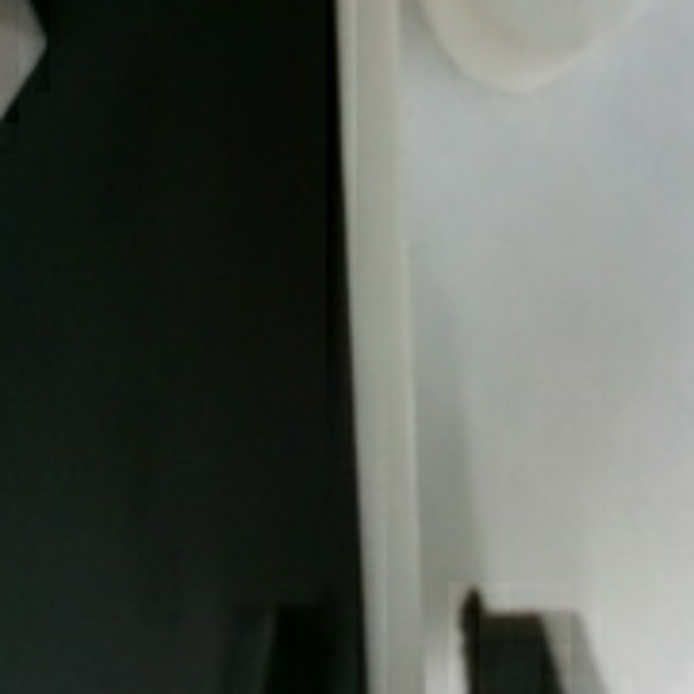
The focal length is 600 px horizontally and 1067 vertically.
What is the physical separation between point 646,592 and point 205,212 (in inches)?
3.15

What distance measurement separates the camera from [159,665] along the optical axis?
0.101 metres

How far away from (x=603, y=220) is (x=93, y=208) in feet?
0.272

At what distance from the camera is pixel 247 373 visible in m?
0.098

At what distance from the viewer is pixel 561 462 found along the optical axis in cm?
10.5

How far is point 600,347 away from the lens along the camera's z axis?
0.330 ft

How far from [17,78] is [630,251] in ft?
0.318

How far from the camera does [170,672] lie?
10.1 centimetres

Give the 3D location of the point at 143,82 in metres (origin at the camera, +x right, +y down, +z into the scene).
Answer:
(-0.032, -0.023, 0.095)

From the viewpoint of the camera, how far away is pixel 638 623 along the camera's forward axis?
3.96 inches

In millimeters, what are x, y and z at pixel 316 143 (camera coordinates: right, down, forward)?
(-5, -19, 99)

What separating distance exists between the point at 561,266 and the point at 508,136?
1.6 centimetres

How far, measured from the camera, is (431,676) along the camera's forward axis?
4.23 inches

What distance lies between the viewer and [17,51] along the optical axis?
9.1 cm

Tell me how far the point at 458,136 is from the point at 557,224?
1.9 cm

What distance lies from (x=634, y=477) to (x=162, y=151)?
0.081 metres

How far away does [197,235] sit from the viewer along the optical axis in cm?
9.7

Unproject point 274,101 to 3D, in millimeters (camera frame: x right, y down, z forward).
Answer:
(-11, -22, 95)
